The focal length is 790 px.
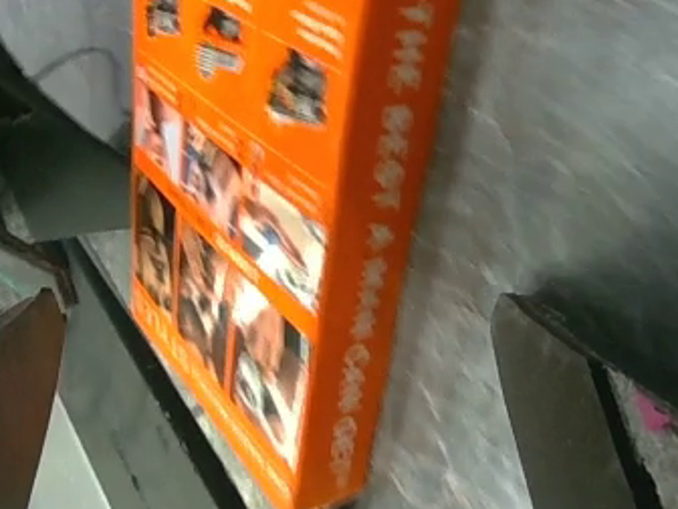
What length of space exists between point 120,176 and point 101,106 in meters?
0.058

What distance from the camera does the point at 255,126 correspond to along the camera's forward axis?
0.563 feet

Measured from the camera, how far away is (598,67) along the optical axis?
0.129 meters

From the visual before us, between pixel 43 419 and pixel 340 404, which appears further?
pixel 340 404

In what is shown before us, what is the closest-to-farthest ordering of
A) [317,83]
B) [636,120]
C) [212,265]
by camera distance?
[636,120], [317,83], [212,265]

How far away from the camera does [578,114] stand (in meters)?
0.134

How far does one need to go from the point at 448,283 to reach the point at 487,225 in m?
0.018

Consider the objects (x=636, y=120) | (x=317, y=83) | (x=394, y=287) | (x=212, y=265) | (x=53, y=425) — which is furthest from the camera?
(x=53, y=425)

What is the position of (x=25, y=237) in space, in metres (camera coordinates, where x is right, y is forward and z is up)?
(-0.119, 0.291, 0.006)

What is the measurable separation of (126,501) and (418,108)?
0.310 metres

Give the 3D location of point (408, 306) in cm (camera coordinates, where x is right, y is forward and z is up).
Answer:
(1.6, 18.3, -1.2)

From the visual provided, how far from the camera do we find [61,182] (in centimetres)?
27.9

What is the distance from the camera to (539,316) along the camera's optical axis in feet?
0.440

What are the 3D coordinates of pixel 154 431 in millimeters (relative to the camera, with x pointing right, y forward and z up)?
(-81, 346, -77)

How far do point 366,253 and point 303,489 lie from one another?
6.7cm

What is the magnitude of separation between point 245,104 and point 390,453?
0.094 meters

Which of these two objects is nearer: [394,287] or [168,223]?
[394,287]

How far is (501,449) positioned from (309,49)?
0.297 ft

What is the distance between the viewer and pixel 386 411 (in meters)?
0.199

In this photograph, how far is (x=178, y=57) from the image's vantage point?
0.193 meters

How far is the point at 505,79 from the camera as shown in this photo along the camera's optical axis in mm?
145

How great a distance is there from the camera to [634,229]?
13.0 cm

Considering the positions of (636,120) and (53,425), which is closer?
(636,120)
